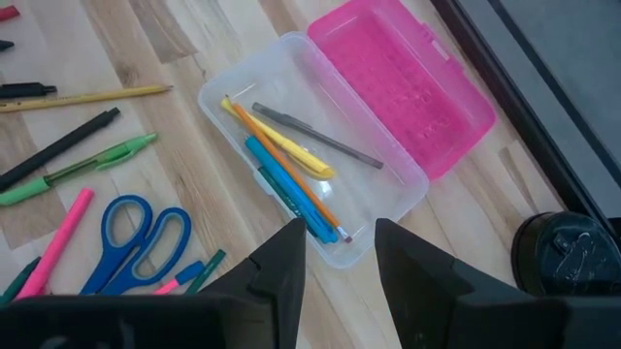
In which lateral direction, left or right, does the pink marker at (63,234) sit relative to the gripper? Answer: left
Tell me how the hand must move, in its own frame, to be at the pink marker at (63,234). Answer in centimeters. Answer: left 22cm, then down 8cm, then forward 13cm
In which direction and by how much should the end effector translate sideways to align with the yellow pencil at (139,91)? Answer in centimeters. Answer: left 18cm
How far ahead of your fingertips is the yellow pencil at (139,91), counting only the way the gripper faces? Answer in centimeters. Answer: 22cm
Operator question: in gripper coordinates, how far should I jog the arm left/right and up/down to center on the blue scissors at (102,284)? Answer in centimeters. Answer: left 18cm, then down 12cm
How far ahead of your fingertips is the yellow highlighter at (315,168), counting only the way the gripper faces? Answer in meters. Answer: 0.21m
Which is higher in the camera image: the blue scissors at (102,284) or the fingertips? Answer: the fingertips
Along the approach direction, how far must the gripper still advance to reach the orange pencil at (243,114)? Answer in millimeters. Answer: 222mm
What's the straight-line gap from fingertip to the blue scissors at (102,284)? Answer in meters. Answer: 0.25m
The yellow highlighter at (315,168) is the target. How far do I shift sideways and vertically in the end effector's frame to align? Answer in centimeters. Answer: left 1cm, then down 5cm
